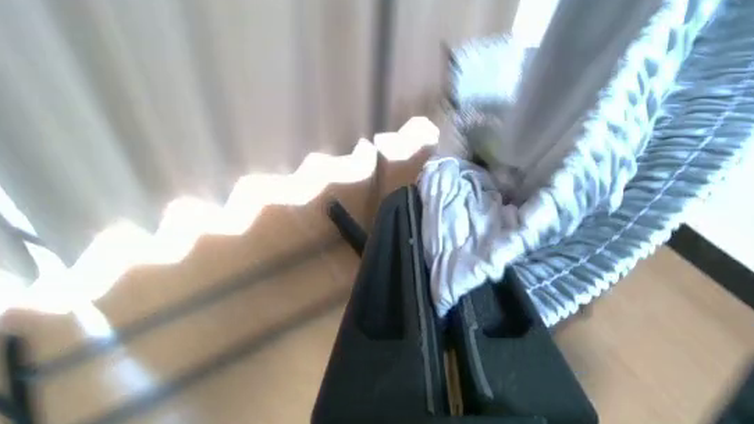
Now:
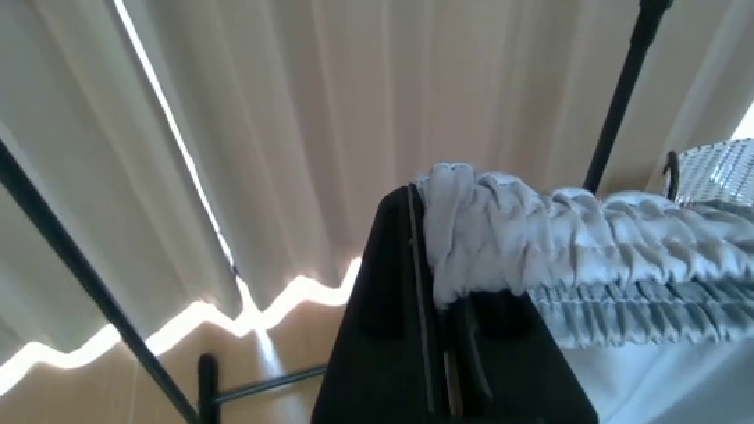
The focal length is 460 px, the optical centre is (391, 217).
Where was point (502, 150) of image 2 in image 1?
[308, 69]
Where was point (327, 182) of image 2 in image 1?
[118, 115]
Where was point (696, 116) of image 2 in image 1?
[480, 28]
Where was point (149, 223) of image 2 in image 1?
out of view
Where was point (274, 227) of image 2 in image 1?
[65, 175]
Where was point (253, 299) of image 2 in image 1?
[60, 264]
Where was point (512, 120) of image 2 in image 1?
[311, 35]
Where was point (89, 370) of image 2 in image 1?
out of view
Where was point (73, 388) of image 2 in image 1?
out of view
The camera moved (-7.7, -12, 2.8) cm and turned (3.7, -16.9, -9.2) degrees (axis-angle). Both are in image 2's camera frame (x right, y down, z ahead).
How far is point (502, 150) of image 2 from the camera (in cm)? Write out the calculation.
Same point in image 1: (308, 69)
Lens distortion: small
Corrected for the turn = (308, 69) rotated by (-3.7, 16.9, 9.2) degrees = (466, 101)
Parallax in y = 101 - 150 = -49 px
Pixels from centre = 101 - 217 = -116 px
Depth = (focal length * move down - pixels from centre * move ahead) / parallax = (460 * (-12) - (-116) * 2.8) / (-49) = (-5520 - (-324.8)) / (-49) = -5195.2 / (-49) = 106.0 cm
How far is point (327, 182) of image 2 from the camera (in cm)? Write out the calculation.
Same point in image 1: (118, 115)
Lens distortion: small
Corrected for the turn = (118, 115) rotated by (-3.7, 16.9, 9.2) degrees = (294, 128)
Parallax in y = 128 - 182 = -54 px
Pixels from centre = 128 - 217 = -89 px
Depth = (focal length * move down - pixels from centre * move ahead) / parallax = (460 * (-12) - (-89) * 2.8) / (-54) = (-5520 - (-249.2)) / (-54) = -5270.8 / (-54) = 97.6 cm
